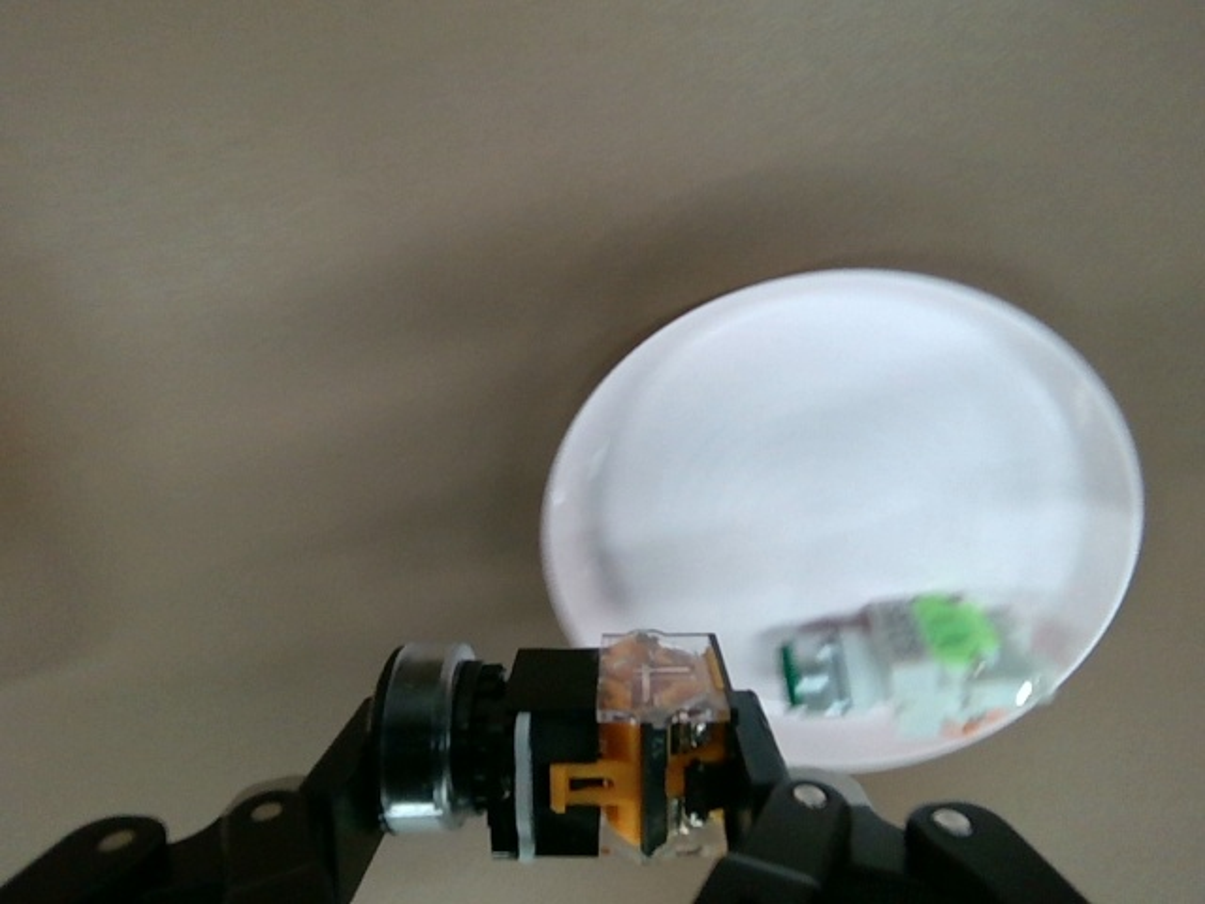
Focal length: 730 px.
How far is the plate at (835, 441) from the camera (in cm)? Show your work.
Actual size ≈ 18.0 cm
Edges: (612, 372), (1094, 644)
Size in pixels = √((1094 - 612)² + (644 - 372)²) = 553 px
Distance = focal length × actual size / size in pixels = 730 × 18.0 / 553 = 23.8 cm
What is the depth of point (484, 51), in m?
0.207
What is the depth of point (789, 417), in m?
0.233
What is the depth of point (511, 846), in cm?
12.7
